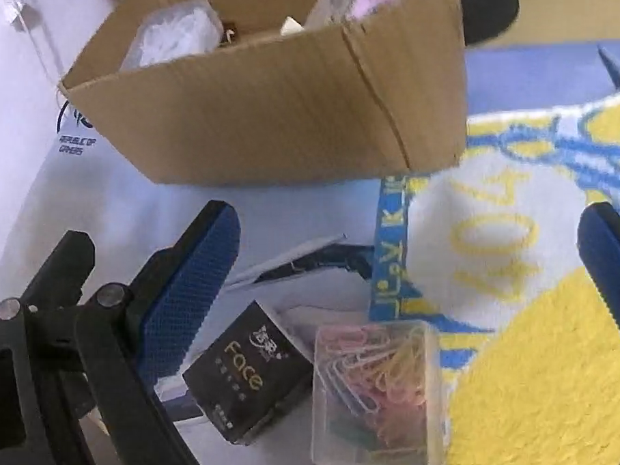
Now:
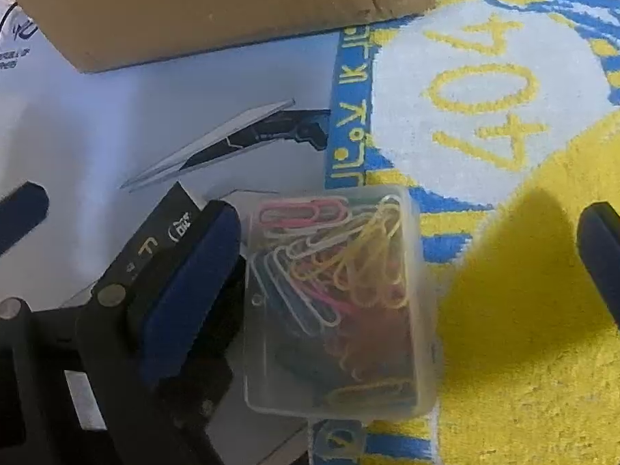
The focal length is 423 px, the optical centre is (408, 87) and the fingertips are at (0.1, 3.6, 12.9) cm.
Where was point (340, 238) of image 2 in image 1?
[381, 356]
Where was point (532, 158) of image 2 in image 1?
[527, 293]
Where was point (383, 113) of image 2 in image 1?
[415, 252]
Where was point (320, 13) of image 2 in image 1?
[362, 168]
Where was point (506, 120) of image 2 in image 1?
[510, 262]
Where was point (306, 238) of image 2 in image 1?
[356, 354]
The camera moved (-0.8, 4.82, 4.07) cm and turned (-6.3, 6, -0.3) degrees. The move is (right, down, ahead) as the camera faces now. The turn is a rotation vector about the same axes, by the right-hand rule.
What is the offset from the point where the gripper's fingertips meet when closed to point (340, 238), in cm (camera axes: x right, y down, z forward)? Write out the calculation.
In image 1: (381, 356)
Lens distortion: too large to triangulate
Depth ~ 11.1 cm
Right of the camera ~ -1.9 cm
Down from the camera ~ 4.2 cm
Offset = (right, down, depth) - fingertips = (-1.9, 4.2, 11.1) - (0.1, 3.6, 12.9) = (-2.0, 0.6, -1.8) cm
Would closing now pinch that exact spot? yes
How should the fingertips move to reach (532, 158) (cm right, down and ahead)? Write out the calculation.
In image 1: (527, 293)
Lens distortion: too large to triangulate
Depth ~ 13.7 cm
Right of the camera ~ 4.2 cm
Down from the camera ~ 2.4 cm
Offset = (right, down, depth) - fingertips = (4.2, 2.4, 13.7) - (0.1, 3.6, 12.9) = (4.1, -1.2, 0.8) cm
Would closing now pinch that exact spot? maybe
